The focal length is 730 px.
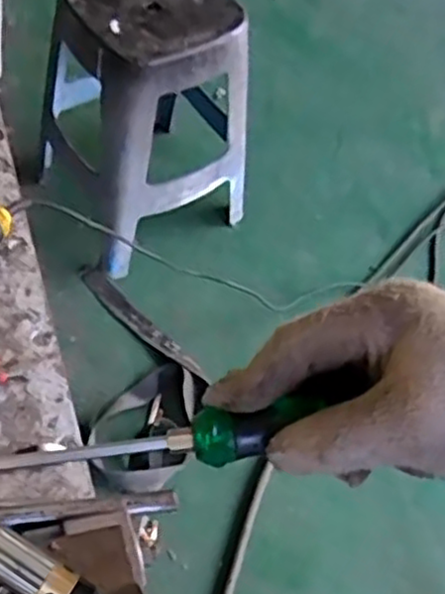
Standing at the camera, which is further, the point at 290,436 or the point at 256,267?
the point at 256,267

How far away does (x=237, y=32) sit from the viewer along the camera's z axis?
54.20 inches

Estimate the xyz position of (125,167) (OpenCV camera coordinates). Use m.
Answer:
(-0.189, -0.243, 1.442)

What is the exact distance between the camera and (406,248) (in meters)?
1.806

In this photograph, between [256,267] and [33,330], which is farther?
[256,267]

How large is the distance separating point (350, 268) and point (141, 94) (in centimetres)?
63.6

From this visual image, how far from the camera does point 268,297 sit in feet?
5.125

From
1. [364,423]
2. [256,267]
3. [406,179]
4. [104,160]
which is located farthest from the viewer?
[406,179]

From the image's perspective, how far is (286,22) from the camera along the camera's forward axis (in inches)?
88.54

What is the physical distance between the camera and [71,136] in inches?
68.70

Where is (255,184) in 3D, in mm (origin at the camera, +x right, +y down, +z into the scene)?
(70, -252, 1788)

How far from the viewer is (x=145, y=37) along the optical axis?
4.422 feet

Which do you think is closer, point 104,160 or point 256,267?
point 104,160

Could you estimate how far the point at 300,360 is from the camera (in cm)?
33.1

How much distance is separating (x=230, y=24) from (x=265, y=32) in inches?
33.97

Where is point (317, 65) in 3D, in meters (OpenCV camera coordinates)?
(0.243, -0.603, 2.140)

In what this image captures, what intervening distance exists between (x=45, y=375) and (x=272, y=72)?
1.481 m

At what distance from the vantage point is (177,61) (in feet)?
4.397

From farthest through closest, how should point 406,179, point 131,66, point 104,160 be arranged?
point 406,179 > point 104,160 > point 131,66

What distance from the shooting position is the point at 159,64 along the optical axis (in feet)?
4.335

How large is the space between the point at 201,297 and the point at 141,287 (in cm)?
13.2

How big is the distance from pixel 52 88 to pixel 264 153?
0.529 m

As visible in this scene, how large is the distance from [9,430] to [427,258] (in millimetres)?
1258
